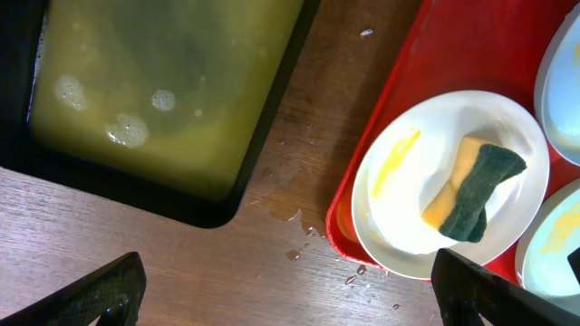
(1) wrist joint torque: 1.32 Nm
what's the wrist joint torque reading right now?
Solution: 1.32 Nm
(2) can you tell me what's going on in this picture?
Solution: a gripper is over a wooden table with a black tub of cloudy, soapy-looking water next to a red tray of plates, one of which has a yellow and dark green sponge on it.
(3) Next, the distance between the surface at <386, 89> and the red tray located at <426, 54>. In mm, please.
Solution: 44 mm
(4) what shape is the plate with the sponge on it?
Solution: round
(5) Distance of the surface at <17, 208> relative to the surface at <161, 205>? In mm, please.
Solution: 137 mm
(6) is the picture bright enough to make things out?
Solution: yes, it's well lit
